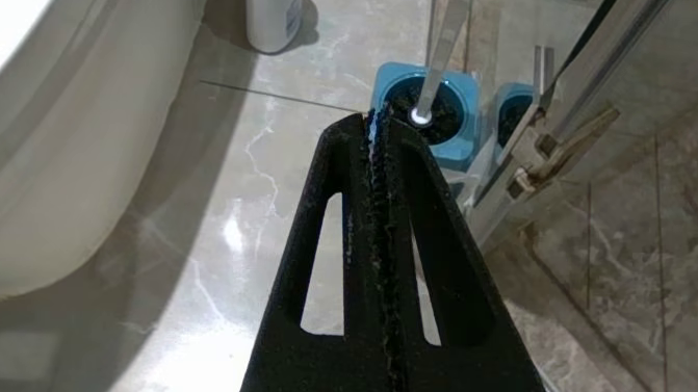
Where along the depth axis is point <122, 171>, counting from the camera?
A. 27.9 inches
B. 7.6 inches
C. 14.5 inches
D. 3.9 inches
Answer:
A. 27.9 inches
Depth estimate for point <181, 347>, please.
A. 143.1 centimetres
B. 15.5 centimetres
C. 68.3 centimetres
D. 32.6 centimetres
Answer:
C. 68.3 centimetres
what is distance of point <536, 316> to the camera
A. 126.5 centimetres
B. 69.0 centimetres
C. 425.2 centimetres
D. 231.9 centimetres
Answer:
B. 69.0 centimetres
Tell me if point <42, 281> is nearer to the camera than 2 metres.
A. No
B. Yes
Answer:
B. Yes
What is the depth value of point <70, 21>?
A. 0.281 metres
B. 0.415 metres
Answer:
B. 0.415 metres
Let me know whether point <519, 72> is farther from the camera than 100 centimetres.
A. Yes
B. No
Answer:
B. No
